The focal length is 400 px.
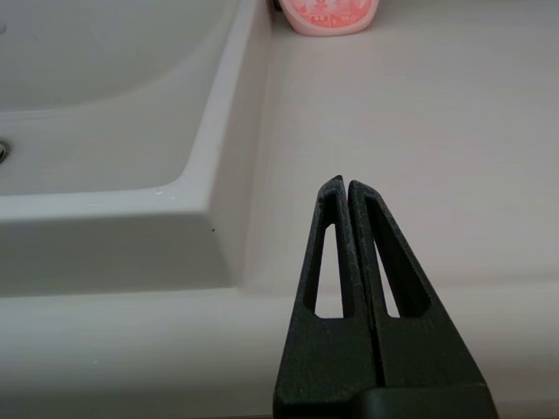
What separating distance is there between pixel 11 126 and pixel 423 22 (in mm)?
450

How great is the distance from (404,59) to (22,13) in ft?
1.243

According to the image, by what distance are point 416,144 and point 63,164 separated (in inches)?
12.47

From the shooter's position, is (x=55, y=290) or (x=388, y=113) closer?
(x=55, y=290)

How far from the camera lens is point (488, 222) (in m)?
0.223

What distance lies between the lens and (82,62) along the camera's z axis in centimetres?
43.9

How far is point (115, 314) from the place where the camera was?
19.9cm

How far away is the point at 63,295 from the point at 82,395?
0.161ft

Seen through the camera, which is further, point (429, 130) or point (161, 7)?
point (161, 7)

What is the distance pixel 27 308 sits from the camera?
0.206m

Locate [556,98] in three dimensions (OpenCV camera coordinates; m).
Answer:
(0.219, -0.088, 0.294)

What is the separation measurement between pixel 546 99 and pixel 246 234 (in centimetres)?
25.7

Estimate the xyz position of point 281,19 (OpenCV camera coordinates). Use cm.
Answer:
(0.2, -20.3, 42.8)

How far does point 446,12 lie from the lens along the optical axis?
0.415 m

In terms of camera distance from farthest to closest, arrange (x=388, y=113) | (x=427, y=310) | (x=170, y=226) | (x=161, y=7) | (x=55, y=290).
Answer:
(x=161, y=7), (x=388, y=113), (x=55, y=290), (x=170, y=226), (x=427, y=310)

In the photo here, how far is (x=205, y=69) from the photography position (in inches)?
16.24

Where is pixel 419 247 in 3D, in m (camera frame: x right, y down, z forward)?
(0.078, 0.021, 0.217)

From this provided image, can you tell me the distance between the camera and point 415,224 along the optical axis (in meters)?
0.229

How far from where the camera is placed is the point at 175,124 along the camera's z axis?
1.261 ft

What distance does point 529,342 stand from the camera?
0.567ft

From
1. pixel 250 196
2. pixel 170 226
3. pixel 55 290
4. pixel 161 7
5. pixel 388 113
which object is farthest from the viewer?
pixel 161 7

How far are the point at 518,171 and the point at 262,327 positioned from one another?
19.2 cm

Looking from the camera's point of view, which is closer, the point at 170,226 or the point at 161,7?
the point at 170,226
